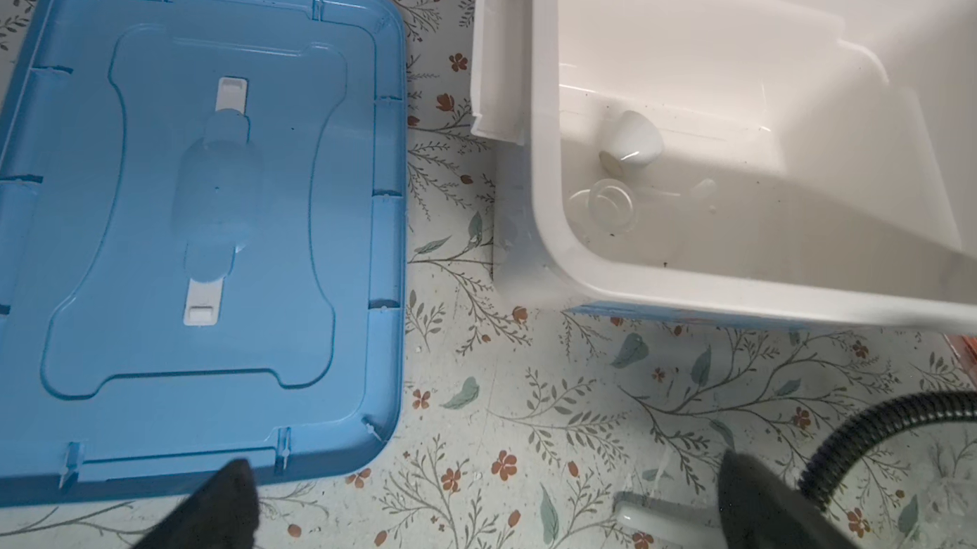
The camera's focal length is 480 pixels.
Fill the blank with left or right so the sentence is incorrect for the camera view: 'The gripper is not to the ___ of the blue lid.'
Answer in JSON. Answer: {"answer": "right"}
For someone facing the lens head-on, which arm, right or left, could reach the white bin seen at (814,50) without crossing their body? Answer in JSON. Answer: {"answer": "left"}
